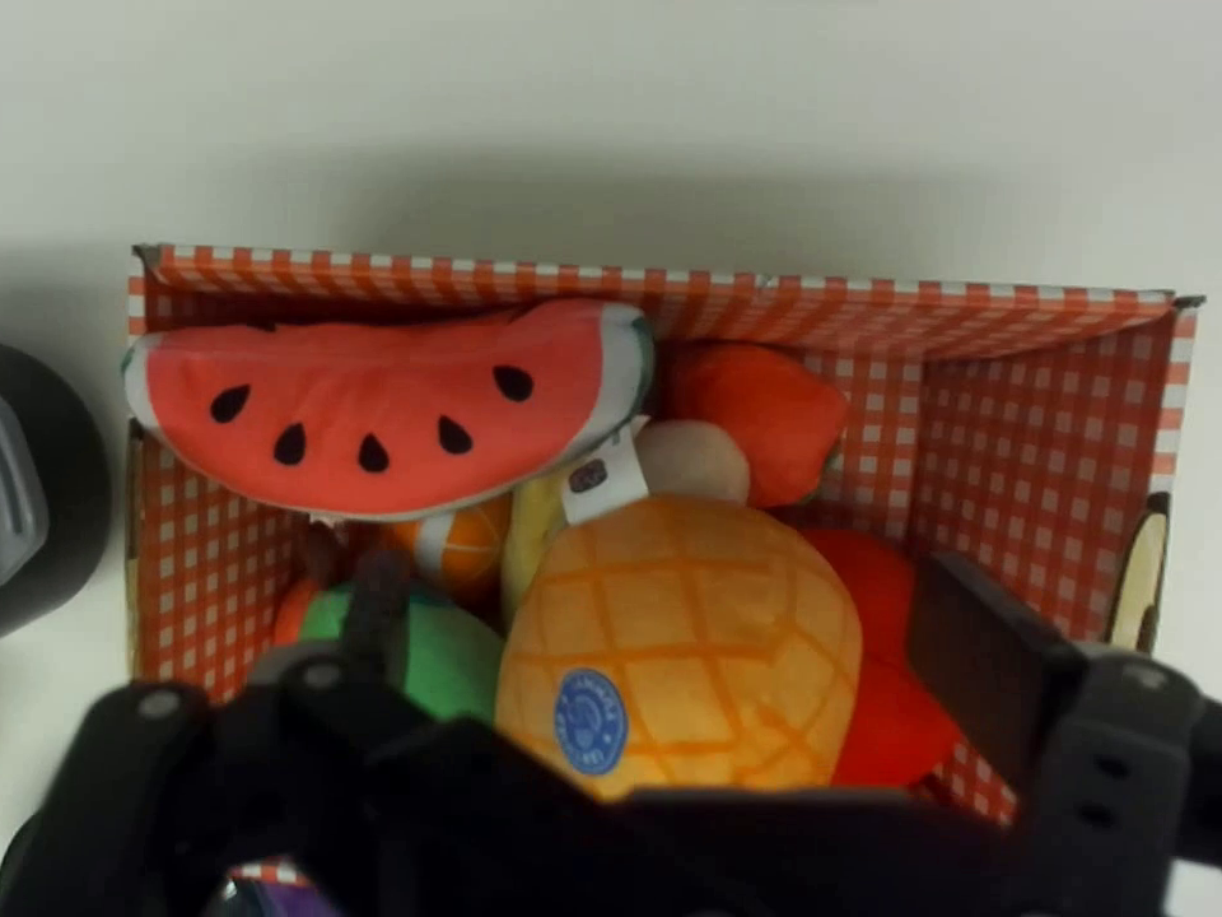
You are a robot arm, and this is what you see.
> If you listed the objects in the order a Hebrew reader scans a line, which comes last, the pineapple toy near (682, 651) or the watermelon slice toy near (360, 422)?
the watermelon slice toy
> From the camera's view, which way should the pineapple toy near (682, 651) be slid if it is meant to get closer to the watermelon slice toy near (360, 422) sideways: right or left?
left
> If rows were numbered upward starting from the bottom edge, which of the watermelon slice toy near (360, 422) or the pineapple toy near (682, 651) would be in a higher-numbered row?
the watermelon slice toy
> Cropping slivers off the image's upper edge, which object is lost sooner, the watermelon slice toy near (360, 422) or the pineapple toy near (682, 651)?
the watermelon slice toy
